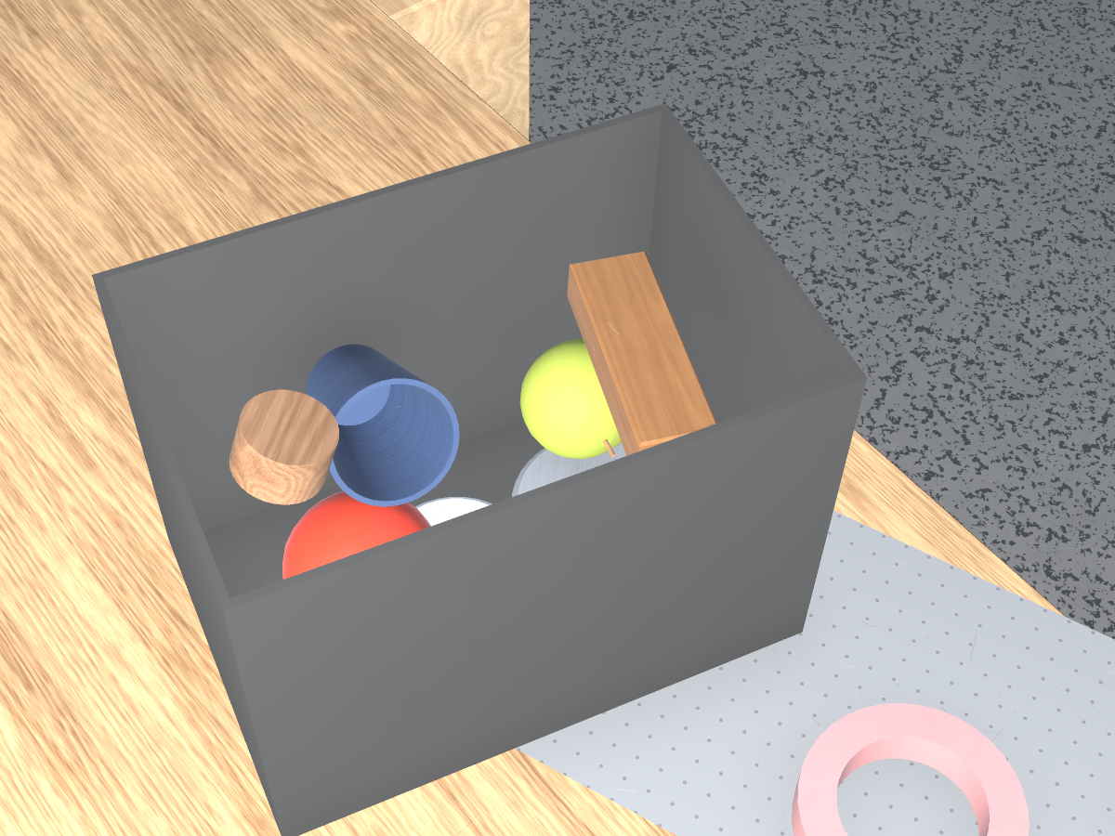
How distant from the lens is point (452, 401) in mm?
969

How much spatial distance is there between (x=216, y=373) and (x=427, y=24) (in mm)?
962

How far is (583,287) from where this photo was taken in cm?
85.2

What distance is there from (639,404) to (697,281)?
0.113 m

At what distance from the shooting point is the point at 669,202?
89.4 centimetres

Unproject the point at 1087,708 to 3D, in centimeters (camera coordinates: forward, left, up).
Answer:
(90.2, -28.4, -15.5)

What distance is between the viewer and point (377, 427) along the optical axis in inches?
35.29

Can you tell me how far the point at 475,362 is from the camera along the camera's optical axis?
0.951m

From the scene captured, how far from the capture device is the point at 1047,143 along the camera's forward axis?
86.21 inches

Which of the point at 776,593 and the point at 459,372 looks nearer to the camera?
the point at 776,593

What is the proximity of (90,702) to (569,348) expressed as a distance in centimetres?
31.6

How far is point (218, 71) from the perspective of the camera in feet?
3.967

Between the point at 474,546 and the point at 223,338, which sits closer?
the point at 474,546

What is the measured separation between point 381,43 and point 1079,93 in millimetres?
1322

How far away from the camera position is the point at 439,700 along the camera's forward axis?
80.8 centimetres

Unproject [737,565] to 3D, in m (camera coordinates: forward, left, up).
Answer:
(0.836, -0.089, -0.073)

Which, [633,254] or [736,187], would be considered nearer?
[633,254]
